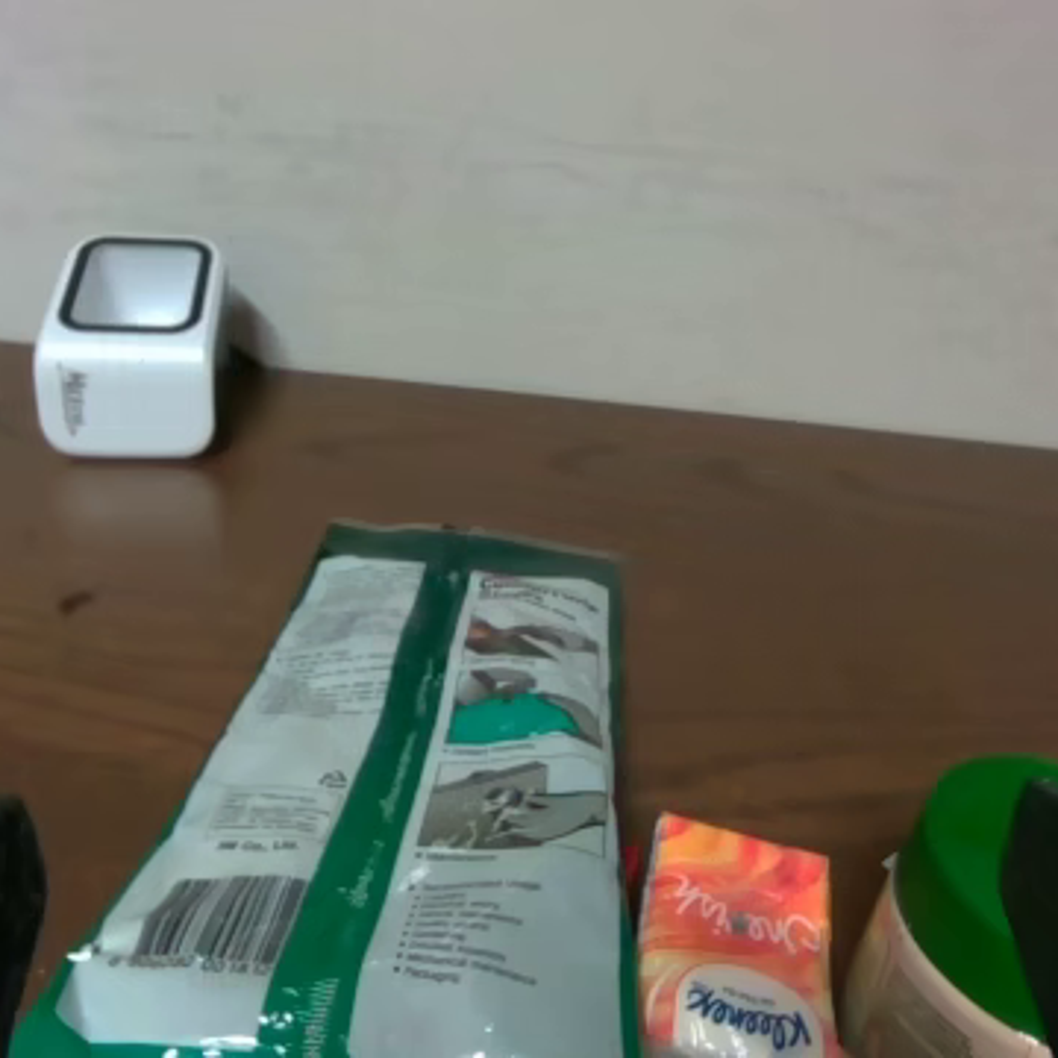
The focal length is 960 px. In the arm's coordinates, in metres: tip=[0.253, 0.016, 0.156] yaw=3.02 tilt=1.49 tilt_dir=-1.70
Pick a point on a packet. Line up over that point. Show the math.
Packet: pixel (412, 780)
Spot straight below the gripper: below the image
Offset right in the image ≈ -0.021 m
Offset up in the image ≈ 0.147 m
Image right, in the arm's axes = (cos(yaw), sin(yaw)) = (cos(3.02), sin(3.02)) = (-0.993, 0.121)
Image up, in the arm's axes = (-sin(yaw), cos(yaw)) = (-0.121, -0.993)
Move = offset right × image right + offset up × image up = -0.021 × (-0.993, 0.121) + 0.147 × (-0.121, -0.993) = (0.003, -0.149) m
New position = tip + move = (0.253, 0.016) + (0.003, -0.149) = (0.256, -0.133) m
Distance to move = √(0.003² + (-0.149)²) = 0.149 m
Lined up before moving (within 0.02 m)? 0.149 ≥ 0.02, so no
